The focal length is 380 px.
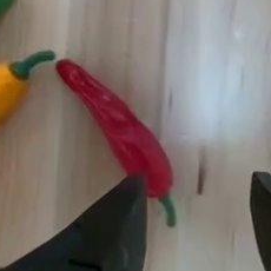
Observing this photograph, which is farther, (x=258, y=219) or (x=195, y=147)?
(x=195, y=147)

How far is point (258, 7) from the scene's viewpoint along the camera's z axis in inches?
5.17

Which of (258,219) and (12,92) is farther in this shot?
(12,92)

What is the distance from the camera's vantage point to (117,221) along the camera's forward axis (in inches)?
2.96

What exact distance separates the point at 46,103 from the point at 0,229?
0.149ft

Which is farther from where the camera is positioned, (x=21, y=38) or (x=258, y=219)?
(x=21, y=38)

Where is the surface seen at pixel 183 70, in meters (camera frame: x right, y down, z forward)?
(0.017, -0.023, 0.132)

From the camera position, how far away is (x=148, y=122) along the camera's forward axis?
0.435ft

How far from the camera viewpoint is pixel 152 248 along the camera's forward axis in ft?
0.441

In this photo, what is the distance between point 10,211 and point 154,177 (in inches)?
2.00

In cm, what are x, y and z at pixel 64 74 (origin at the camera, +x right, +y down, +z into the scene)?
(-2.3, -2.0, 12.6)

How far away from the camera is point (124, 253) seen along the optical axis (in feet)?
0.244

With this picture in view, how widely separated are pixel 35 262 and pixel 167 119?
8.0 centimetres

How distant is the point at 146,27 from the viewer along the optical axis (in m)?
0.131

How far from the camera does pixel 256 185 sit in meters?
0.097

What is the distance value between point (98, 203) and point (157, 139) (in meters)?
0.048

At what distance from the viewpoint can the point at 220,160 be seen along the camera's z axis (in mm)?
133

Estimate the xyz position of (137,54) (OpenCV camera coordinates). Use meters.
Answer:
(0.001, -0.028, 0.131)

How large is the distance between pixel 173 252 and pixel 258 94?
63 mm

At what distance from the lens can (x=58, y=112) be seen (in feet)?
0.433

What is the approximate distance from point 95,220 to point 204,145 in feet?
0.218
